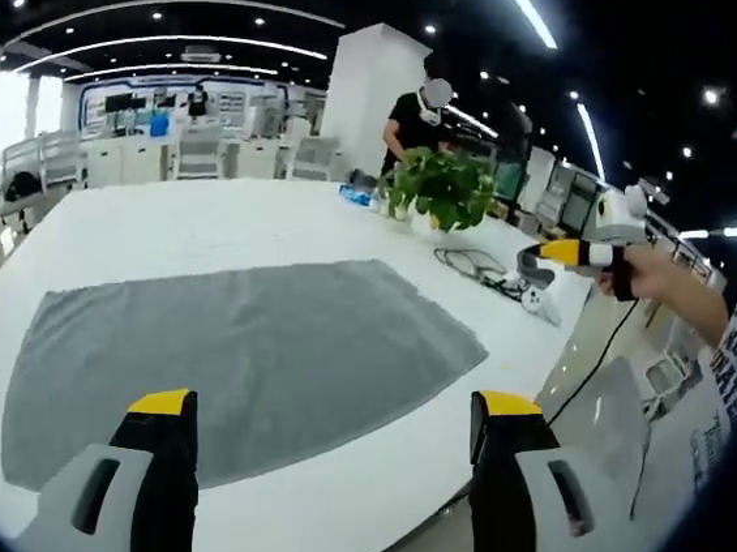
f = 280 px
Input: What depth would a depth sensor at the camera report for the spot at x=419, y=330? Use m.
Output: 0.46 meters
Input: The spot at x=388, y=402 is how far from the camera? Use m.
Output: 0.31 meters
Input: between the spot at x=468, y=330 and the spot at x=221, y=462 which is further from camera
Output: The spot at x=468, y=330
Input: Depth estimate for the spot at x=315, y=201, please. Use m.
Output: 0.95 meters
Input: How far into the scene is the spot at x=121, y=183, counting from the camera? Use m.
Output: 1.68 meters
Input: Could you work out the distance between the spot at x=221, y=462 and the spot at x=388, y=402? Use m.
Output: 0.20 meters
Input: the spot at x=217, y=469 further than 0.093 meters from cam
Write 1 for yes and 0 for no.
Output: 1
